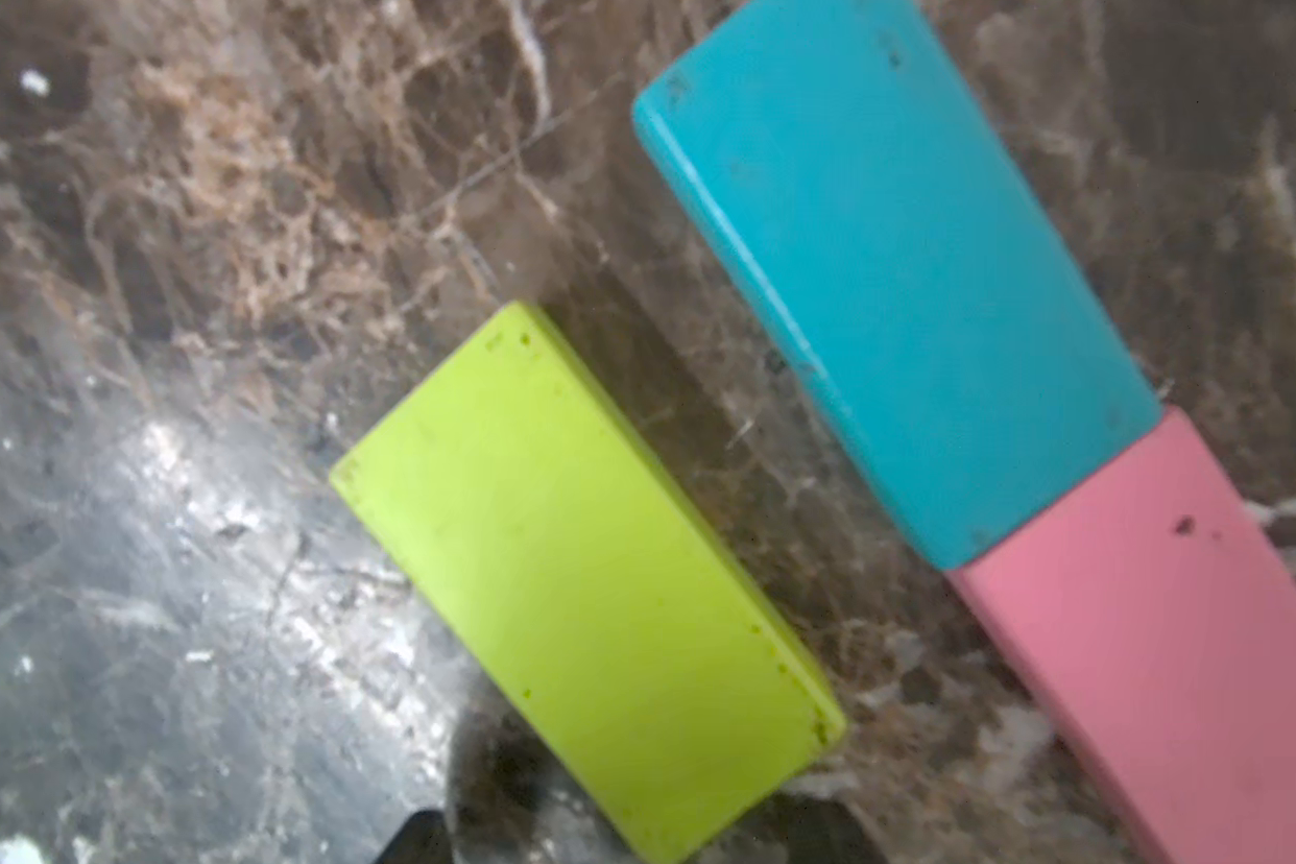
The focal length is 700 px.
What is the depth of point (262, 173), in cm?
9.1
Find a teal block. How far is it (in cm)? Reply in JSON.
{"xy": [884, 234], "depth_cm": 7.5}
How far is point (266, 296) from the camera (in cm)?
9.3
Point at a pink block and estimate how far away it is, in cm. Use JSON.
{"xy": [1199, 743], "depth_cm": 8.2}
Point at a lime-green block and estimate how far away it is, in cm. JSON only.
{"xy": [581, 581], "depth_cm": 8.3}
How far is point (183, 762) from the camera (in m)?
0.103
